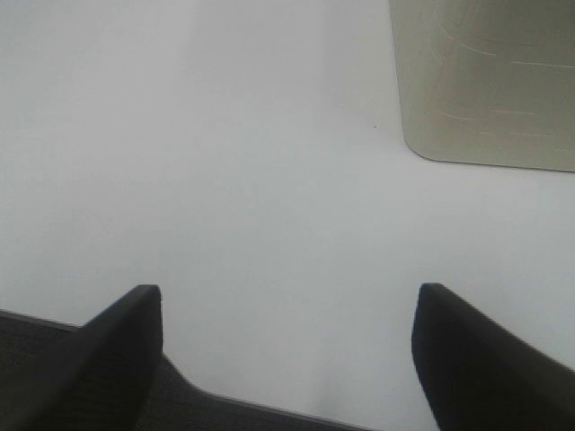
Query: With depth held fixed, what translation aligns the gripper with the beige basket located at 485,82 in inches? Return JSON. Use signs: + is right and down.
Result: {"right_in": 5.8, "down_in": -1.4}
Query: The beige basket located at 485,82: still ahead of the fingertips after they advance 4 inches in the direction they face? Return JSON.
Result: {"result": true}
